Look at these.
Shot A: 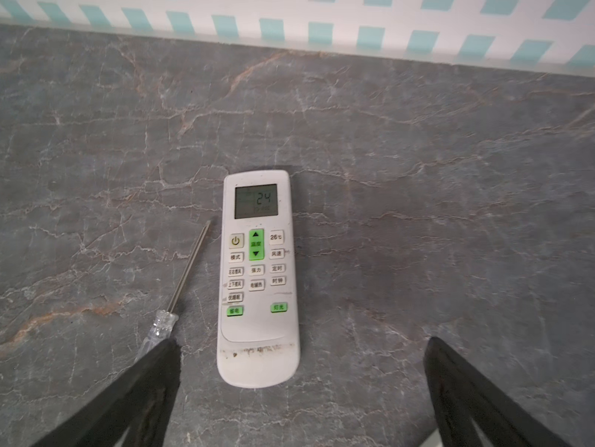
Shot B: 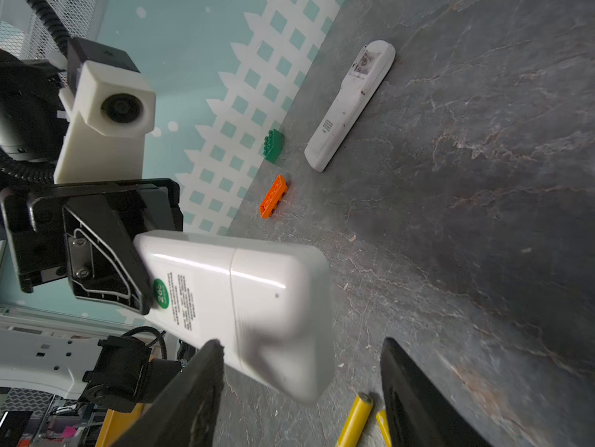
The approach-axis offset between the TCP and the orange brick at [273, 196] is 30.1 cm.
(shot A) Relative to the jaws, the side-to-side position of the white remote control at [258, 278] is 3.0 cm to the left.
